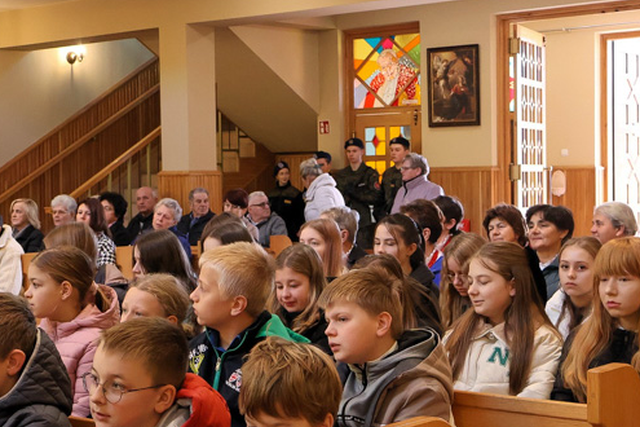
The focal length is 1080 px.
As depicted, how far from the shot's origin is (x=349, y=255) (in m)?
7.22

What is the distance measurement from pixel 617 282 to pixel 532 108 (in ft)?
33.5

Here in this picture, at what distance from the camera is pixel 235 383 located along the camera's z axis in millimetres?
3211

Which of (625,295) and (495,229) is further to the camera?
(495,229)

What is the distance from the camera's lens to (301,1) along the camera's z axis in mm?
11386

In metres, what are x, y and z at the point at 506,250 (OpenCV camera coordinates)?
(0.63, 0.13, 3.71)

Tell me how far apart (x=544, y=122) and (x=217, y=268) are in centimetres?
1137

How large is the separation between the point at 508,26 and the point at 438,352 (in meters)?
10.4

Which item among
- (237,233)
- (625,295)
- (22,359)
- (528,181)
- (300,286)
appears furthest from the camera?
(528,181)

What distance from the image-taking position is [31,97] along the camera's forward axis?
1505 cm

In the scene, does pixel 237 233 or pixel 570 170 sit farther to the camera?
pixel 570 170

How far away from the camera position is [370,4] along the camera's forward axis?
36.4ft

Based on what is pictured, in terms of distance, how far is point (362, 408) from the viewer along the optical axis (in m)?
2.87

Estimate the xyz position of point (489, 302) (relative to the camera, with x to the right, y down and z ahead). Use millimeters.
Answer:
(572, 300, 3688)

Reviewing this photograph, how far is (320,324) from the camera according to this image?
3.98 metres

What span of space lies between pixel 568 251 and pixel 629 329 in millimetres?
921

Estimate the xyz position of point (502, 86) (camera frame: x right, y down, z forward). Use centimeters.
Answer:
(212, -148, 1278)

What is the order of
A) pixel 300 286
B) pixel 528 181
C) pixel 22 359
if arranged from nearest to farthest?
pixel 22 359, pixel 300 286, pixel 528 181

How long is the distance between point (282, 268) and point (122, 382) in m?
1.78

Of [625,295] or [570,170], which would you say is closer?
[625,295]

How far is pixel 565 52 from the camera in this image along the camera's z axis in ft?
47.9

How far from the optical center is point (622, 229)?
6074 millimetres

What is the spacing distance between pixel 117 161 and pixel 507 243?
414 inches
